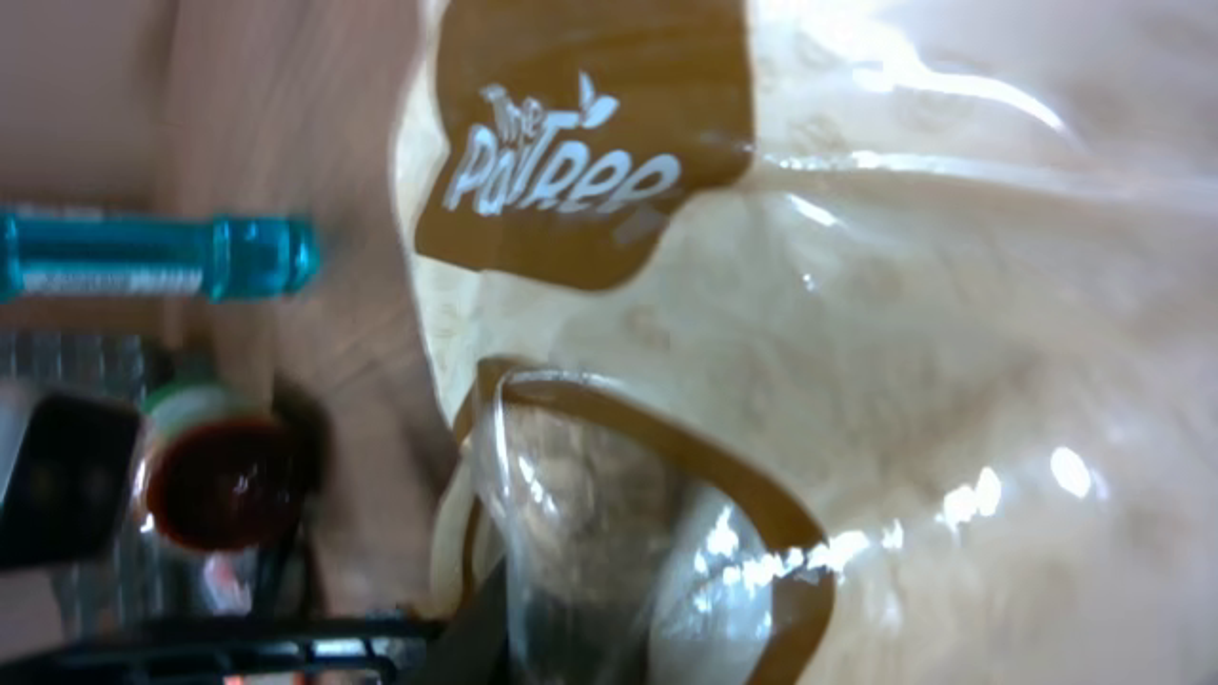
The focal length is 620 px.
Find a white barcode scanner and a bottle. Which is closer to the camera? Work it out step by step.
White barcode scanner: at (69, 434), depth ≈ 15.3 cm
Bottle: at (73, 254), depth ≈ 24.1 cm
Comparison: 15.3 < 24.1
Closer to the camera: white barcode scanner
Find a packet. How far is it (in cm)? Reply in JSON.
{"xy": [809, 240], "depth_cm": 8.5}
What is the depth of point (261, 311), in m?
0.34
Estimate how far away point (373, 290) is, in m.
0.21
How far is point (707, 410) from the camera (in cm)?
9.1
